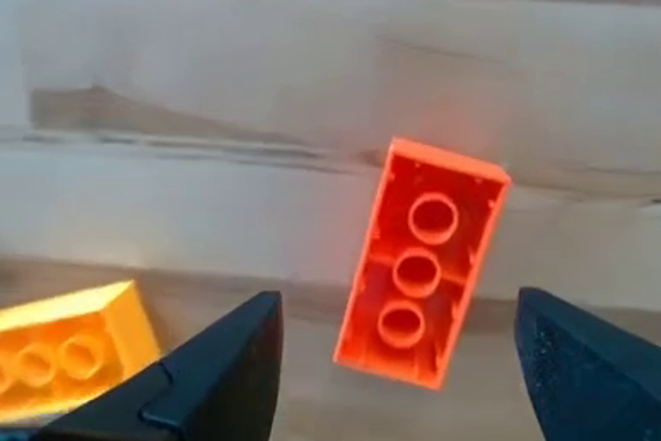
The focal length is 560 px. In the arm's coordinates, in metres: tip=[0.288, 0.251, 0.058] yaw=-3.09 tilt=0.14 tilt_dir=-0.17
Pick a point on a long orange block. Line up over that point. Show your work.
Long orange block: at (441, 188)
Spot straight below the gripper: (411, 240)
Gap right in the image: about 0.007 m
Gap up in the image: about 0.014 m
Image right, in the arm's axes = (cos(yaw), sin(yaw)) = (cos(-3.09), sin(-3.09)) = (-0.999, -0.052)
Image up, in the arm's axes = (-sin(yaw), cos(yaw)) = (0.052, -0.999)
Move = gap right * image right + gap up * image up = 0.007 * (-0.999, -0.052) + 0.014 * (0.052, -0.999) = (-0.006, -0.014) m
New position = tip + move = (0.288, 0.251) + (-0.006, -0.014) = (0.282, 0.237) m
Distance to move = sqrt((-0.006)^2 + (-0.014)^2) = 0.015 m
Lined up already (within 0.02 m)? 0.015 < 0.02, so yes
